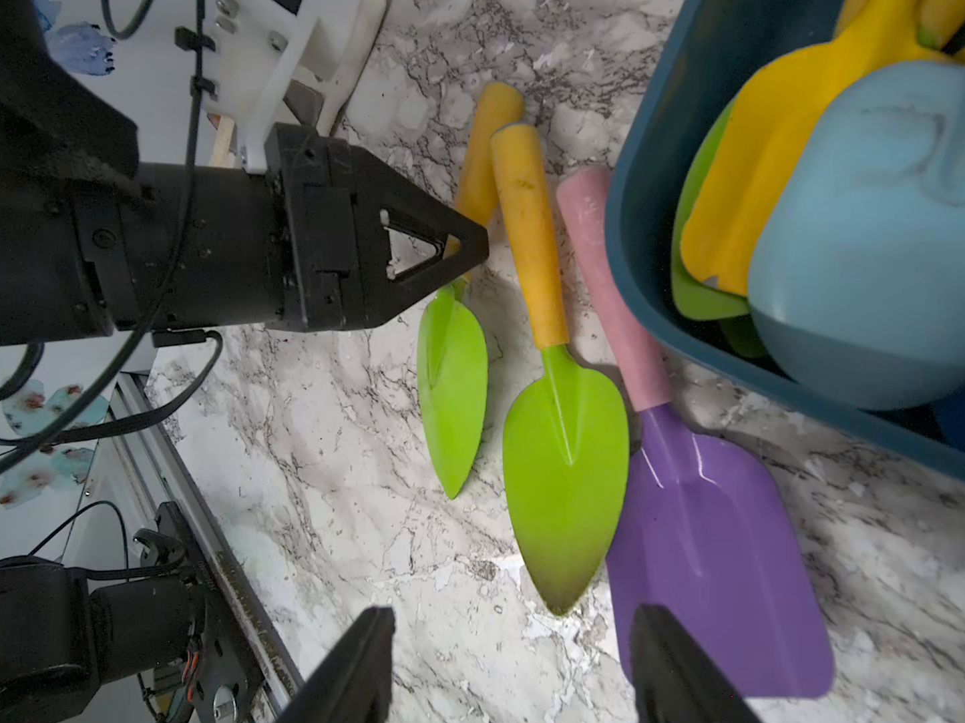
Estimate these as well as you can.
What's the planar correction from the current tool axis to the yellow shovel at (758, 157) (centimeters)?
8.8 right, 8.3 up
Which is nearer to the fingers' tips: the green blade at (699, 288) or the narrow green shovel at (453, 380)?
green blade
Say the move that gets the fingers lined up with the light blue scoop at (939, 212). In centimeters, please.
11.5 right, 7.2 up
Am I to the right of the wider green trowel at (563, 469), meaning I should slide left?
no
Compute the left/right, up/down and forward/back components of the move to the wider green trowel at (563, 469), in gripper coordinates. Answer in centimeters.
2.9 right, 4.4 down, 11.4 forward
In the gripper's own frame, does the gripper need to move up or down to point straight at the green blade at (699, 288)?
up
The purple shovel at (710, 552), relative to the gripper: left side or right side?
right
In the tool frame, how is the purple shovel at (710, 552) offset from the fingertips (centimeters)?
8.1 right, 4.6 down, 6.7 forward
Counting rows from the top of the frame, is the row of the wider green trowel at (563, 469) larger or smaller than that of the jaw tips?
smaller
